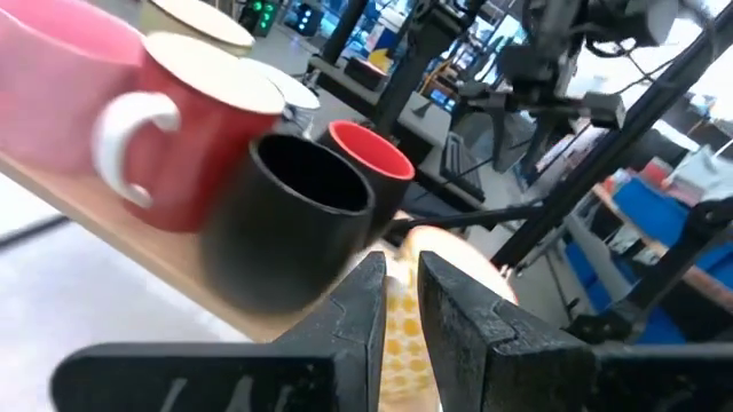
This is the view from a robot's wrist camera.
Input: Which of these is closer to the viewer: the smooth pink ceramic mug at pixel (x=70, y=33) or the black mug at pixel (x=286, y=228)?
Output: the black mug
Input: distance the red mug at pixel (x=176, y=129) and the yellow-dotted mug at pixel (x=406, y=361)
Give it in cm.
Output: 20.2 cm
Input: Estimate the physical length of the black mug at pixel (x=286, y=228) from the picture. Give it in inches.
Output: 5.0 in
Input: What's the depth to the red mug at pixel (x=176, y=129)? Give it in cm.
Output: 22.9 cm
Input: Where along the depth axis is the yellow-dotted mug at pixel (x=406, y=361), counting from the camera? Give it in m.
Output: 0.229 m
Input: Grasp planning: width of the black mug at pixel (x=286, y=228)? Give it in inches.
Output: 3.5 in
